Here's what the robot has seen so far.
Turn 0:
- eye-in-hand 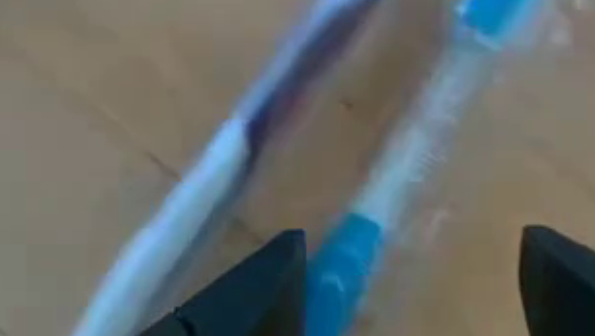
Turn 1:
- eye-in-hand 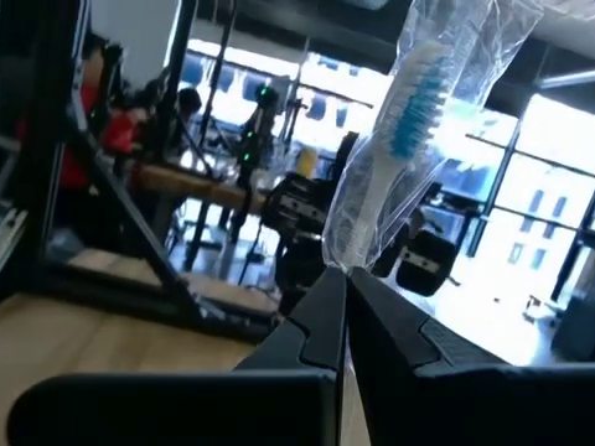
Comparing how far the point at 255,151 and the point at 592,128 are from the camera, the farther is the point at 592,128.
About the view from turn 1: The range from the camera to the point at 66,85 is 46.6 cm.
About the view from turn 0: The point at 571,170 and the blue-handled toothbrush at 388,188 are 3.6 cm apart.
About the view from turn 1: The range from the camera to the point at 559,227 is 436.0 cm.
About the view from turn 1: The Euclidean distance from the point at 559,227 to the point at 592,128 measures 116.4 cm.
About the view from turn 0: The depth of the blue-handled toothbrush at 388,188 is 11.7 cm.
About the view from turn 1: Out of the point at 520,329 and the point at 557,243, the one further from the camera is the point at 557,243.
